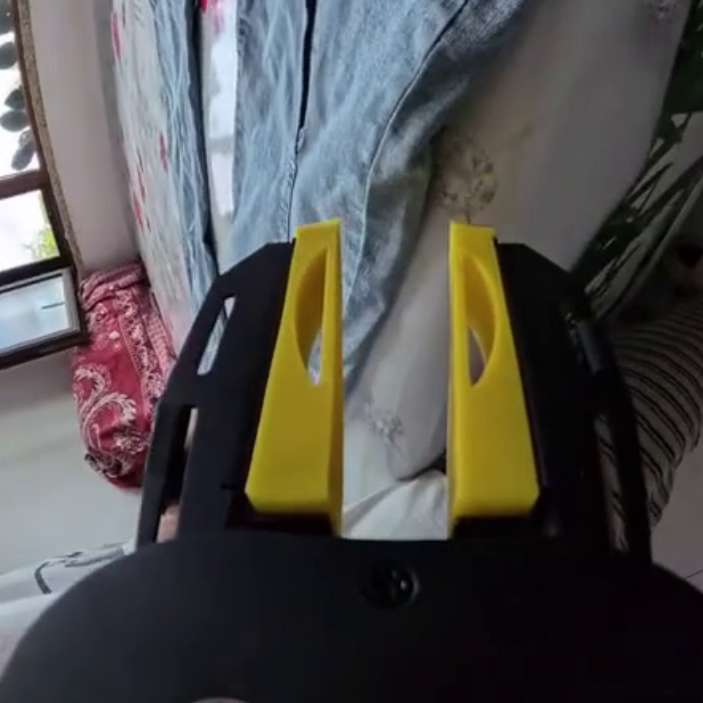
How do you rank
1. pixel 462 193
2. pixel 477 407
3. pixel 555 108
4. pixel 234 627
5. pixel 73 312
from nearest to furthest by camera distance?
pixel 234 627 < pixel 477 407 < pixel 555 108 < pixel 462 193 < pixel 73 312

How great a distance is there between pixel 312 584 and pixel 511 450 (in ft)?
0.120

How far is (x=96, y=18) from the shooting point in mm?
1188

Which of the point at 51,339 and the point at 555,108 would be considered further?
the point at 51,339

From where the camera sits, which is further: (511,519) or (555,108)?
(555,108)

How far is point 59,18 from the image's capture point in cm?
111.1

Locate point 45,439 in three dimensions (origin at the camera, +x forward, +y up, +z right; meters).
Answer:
(2.056, -0.537, -1.581)

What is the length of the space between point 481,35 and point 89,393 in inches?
83.33

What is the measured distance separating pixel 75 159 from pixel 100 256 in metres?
0.560

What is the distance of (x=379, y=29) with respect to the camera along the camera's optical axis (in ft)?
0.433

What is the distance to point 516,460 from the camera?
68mm

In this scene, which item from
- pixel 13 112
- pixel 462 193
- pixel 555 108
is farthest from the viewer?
pixel 13 112

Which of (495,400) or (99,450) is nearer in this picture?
(495,400)

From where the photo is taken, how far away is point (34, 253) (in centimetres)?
205.5

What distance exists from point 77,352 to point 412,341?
7.040ft

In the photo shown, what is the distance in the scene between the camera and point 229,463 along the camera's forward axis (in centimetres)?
7.1

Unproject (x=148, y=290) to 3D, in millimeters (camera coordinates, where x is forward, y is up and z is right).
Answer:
(2009, 257, -971)

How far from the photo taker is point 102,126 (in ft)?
5.049

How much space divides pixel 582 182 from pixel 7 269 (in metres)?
2.731

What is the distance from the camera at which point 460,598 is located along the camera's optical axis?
5.1cm

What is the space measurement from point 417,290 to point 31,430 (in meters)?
2.586

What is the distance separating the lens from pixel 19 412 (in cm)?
208.9

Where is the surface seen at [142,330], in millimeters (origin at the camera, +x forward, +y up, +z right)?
(1920, 64, -946)
